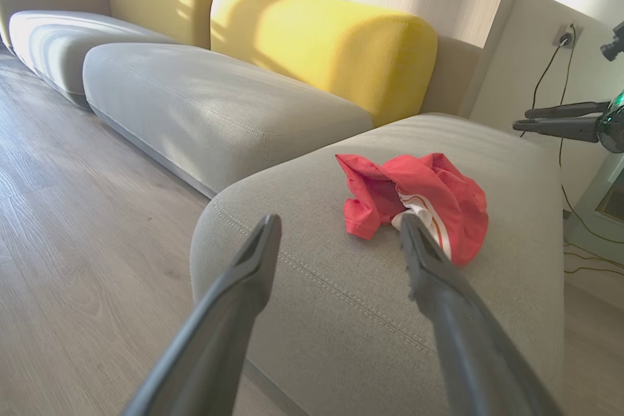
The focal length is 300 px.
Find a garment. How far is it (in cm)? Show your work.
Pixel: (420, 186)
Edges: (344, 210), (486, 208)
Size in the image = √((486 − 344)² + (210 − 208)²) = 142 px
Real size ≈ 18.6 cm
Depth = focal length × real size / size in the image = 300 × 18.6 / 142 = 39.3 cm
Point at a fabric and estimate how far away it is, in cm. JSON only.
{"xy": [354, 47], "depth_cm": 107.4}
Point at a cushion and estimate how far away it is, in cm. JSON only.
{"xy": [223, 118], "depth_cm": 77.7}
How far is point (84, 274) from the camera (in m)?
0.672
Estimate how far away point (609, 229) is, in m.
1.129
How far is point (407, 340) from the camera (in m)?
0.322
